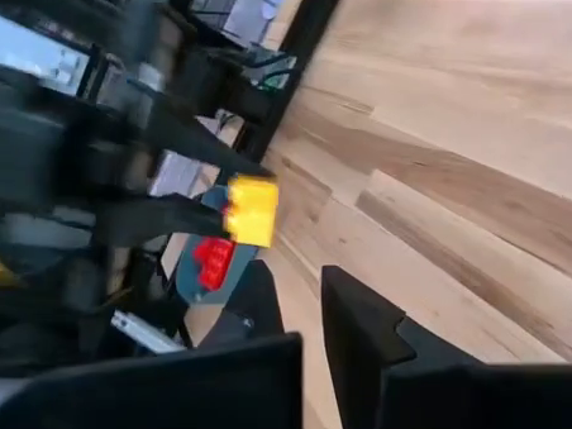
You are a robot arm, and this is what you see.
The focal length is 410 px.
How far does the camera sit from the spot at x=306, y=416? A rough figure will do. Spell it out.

forty centimetres

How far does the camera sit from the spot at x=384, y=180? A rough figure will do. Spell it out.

forty-one centimetres

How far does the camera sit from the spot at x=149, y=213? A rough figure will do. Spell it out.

twenty-five centimetres

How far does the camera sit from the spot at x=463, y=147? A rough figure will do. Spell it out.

thirty-four centimetres

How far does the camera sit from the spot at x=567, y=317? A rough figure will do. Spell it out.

twenty-five centimetres

